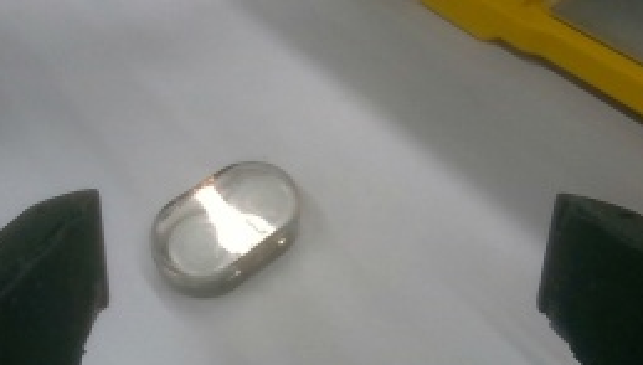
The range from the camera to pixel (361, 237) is 228 millimeters.
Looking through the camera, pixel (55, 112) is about 263 millimeters away.
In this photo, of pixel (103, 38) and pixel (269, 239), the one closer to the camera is pixel (269, 239).
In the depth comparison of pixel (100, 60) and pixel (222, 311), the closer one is pixel (222, 311).
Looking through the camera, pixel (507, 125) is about 273 millimeters away.
